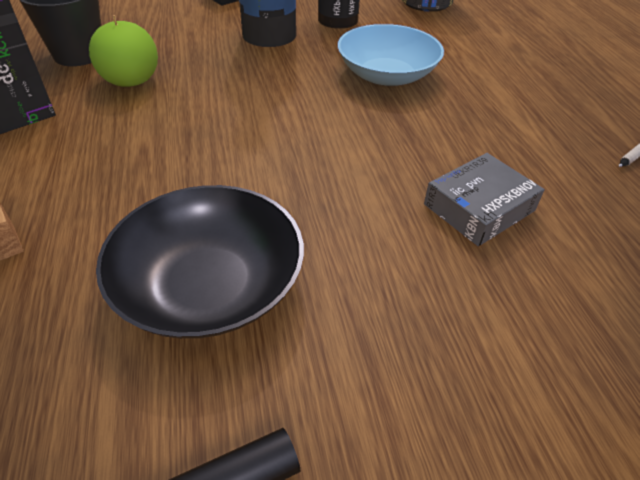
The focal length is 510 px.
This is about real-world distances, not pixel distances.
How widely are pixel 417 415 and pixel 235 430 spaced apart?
11.7 centimetres

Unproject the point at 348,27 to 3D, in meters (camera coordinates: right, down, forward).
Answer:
(0.041, -0.309, 0.737)

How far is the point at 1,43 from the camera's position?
489 mm

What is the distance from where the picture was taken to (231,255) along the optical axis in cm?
41.9

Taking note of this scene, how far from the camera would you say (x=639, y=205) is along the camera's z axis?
0.48 m

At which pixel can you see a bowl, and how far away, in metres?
(390, 53), 0.668 metres

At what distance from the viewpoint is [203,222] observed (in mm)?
433

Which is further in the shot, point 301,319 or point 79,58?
point 79,58

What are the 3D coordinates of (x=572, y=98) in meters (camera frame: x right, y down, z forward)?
(0.305, -0.171, 0.613)

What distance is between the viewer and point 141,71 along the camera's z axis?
1.904ft

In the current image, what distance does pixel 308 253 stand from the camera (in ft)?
1.40

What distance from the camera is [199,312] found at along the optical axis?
1.241 feet

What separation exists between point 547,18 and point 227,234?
64.2 centimetres

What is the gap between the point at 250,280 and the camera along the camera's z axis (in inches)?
15.78

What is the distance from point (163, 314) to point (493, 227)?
27.7 centimetres

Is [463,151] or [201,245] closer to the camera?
[201,245]

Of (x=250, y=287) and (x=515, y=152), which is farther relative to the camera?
(x=515, y=152)

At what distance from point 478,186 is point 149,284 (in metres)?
0.29
